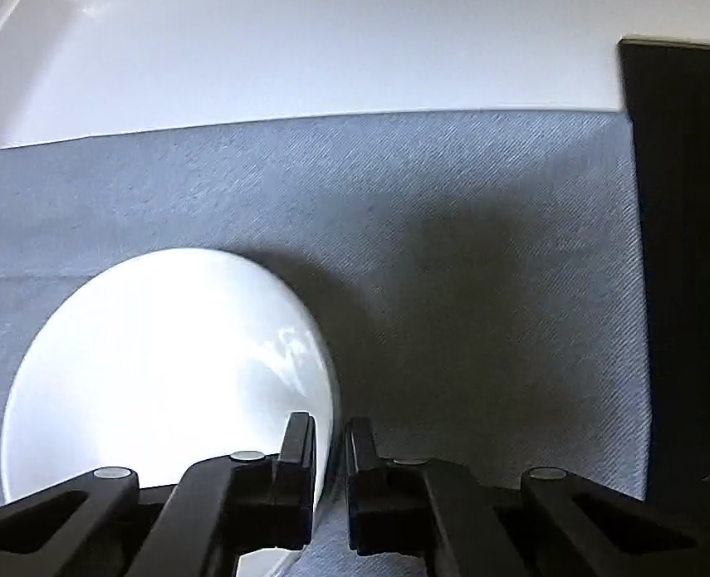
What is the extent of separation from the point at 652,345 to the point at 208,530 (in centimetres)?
17.9

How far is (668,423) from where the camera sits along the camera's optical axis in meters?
0.19

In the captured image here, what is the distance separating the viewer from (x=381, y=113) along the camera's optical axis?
279 millimetres

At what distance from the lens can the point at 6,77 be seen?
343mm

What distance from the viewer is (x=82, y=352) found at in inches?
6.93

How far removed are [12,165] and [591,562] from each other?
0.36 m

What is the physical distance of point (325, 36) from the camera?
31.1 cm

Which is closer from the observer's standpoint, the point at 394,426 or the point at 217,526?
the point at 217,526

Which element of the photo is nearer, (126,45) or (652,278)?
(652,278)

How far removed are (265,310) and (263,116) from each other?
0.506ft

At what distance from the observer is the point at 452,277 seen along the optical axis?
0.23 meters

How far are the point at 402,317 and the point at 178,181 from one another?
0.427 feet

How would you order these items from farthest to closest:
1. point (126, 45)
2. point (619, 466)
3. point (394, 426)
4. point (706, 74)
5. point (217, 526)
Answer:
point (126, 45) > point (706, 74) > point (394, 426) > point (619, 466) > point (217, 526)

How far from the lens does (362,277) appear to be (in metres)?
0.24

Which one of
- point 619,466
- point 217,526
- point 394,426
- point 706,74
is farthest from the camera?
point 706,74

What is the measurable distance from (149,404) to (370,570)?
0.273 feet

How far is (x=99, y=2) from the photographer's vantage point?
385 millimetres

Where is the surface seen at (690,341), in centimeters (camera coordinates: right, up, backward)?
(12.0, -1.9, -19.9)

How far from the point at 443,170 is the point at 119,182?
0.16 m

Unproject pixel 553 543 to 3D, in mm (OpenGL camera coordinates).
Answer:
(26, -33, -74)

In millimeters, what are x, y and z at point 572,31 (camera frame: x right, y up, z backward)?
(107, 125, -274)

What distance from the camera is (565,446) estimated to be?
0.18m

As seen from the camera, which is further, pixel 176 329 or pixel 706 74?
pixel 706 74
